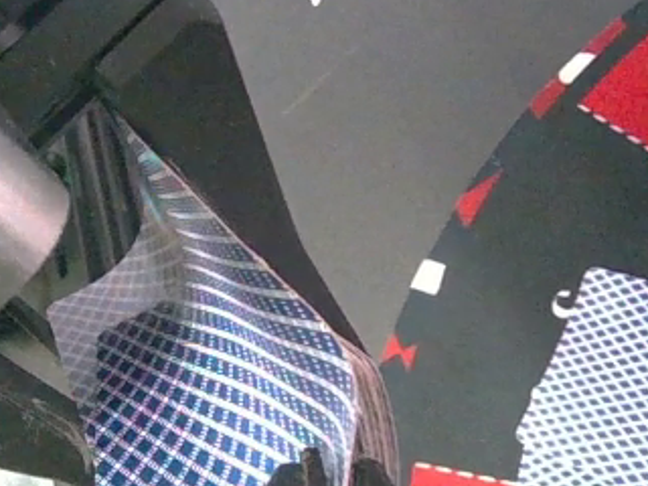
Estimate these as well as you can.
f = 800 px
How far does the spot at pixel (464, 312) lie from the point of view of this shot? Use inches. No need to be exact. About 11 in from the camera.
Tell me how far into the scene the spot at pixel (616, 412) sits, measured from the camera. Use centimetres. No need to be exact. The depth is 24 cm.
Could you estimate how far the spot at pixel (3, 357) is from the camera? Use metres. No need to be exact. About 0.13 m.
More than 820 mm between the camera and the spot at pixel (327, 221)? nope
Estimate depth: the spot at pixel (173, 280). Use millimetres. The camera is 136 mm from the spot at pixel (173, 280).
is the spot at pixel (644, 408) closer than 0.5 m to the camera yep
